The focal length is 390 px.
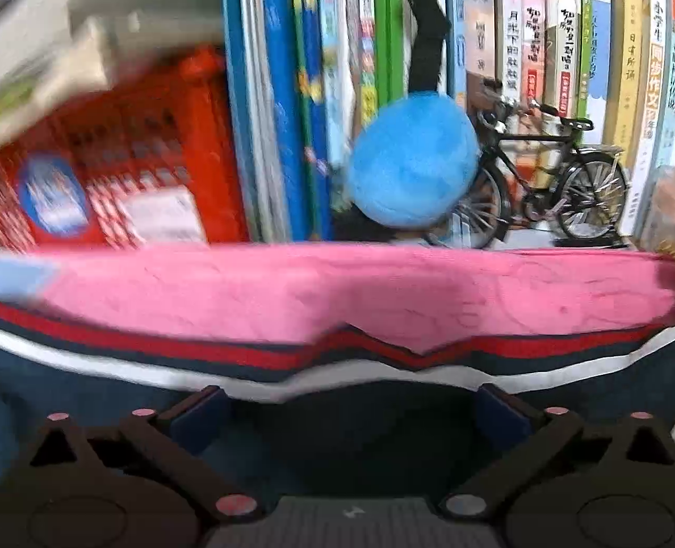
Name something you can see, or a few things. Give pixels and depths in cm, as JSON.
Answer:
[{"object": "pink cloth", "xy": [354, 292], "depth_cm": 20.3}, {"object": "navy jacket", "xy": [92, 376], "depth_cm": 16.9}]

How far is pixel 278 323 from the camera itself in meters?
0.19

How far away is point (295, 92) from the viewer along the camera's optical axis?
0.20 metres

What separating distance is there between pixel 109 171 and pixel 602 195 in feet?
1.14

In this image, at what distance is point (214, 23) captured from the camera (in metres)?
0.18

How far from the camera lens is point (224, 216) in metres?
0.24

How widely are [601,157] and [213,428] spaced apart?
0.28 m

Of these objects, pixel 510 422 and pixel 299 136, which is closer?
pixel 510 422

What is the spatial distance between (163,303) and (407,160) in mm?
157

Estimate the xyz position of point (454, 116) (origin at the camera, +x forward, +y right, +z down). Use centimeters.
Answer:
(18.0, 5.8, -8.0)

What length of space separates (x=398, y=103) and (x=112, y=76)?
0.453 feet

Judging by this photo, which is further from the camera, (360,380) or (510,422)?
(360,380)

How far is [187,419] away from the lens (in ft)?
0.33

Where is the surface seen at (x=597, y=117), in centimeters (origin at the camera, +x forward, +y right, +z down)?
(21.2, 17.9, -11.2)

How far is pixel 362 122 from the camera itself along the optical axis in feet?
0.69

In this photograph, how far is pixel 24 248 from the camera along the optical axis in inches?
11.70

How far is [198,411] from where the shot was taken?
0.11 metres

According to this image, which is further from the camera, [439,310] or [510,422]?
[439,310]
